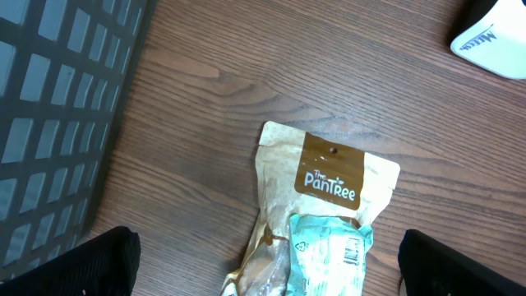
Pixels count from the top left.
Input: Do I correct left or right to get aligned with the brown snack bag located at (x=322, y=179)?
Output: right
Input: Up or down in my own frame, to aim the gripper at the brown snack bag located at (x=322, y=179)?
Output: down
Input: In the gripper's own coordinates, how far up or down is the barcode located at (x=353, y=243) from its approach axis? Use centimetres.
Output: down 10.9 cm
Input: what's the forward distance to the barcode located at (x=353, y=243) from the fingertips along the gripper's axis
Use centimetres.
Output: 10.6 cm
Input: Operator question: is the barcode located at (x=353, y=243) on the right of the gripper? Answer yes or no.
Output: yes
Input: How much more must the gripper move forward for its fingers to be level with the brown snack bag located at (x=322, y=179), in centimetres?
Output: 14.8 cm
